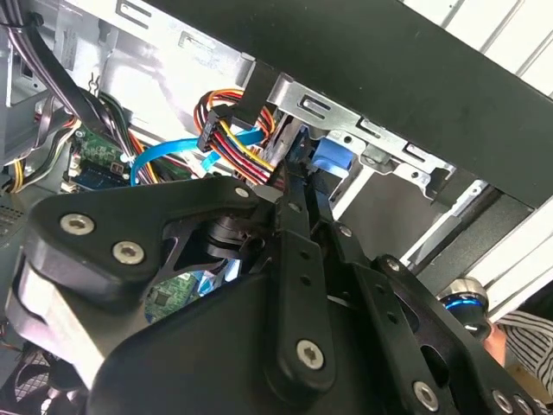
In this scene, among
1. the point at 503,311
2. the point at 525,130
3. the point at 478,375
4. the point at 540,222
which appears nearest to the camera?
the point at 478,375

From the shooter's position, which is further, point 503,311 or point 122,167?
point 503,311

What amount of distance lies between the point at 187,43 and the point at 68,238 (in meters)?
0.080

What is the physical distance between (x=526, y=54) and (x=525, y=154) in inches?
8.20

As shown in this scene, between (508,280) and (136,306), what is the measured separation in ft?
1.508

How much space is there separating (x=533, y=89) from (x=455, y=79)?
0.096ft

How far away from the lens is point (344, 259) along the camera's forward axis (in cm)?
10.9

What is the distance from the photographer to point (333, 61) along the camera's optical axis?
113 mm

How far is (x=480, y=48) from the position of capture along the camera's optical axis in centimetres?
27.3

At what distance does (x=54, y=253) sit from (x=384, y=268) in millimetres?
93

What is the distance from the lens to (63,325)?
6.5 cm

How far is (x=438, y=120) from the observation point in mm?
123

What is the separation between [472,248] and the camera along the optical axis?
155 millimetres

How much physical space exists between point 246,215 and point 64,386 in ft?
1.138

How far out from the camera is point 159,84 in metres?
0.294

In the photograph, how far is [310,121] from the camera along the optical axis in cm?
13.1

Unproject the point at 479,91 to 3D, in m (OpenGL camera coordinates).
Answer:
(0.071, 0.040, -0.117)

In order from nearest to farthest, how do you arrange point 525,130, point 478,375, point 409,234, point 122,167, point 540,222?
point 478,375 < point 525,130 < point 409,234 < point 122,167 < point 540,222

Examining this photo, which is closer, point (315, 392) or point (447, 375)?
point (315, 392)

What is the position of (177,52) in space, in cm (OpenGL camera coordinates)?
(-3.4, 5.4, -11.9)

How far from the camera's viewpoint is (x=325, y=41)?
110 millimetres

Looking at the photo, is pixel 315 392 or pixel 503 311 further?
pixel 503 311

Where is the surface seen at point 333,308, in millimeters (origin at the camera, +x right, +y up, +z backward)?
(15, -27, -90)
